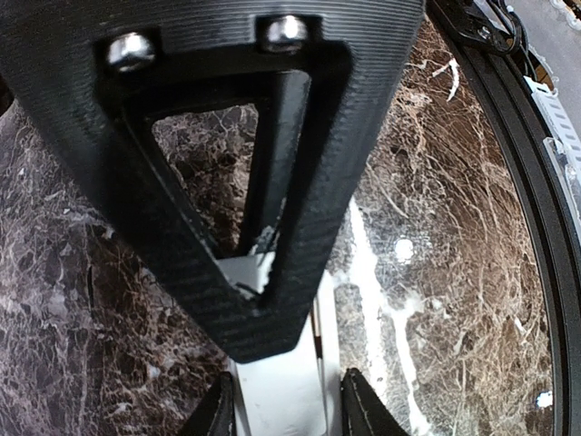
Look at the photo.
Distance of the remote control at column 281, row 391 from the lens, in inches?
~3.4 in.
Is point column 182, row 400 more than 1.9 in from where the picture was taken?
Yes.
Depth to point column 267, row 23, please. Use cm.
~3.7 cm.
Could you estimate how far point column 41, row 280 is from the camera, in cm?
~10.8 cm.
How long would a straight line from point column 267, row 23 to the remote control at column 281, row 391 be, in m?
~0.093 m.
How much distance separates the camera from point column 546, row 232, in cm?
~14.4 cm.
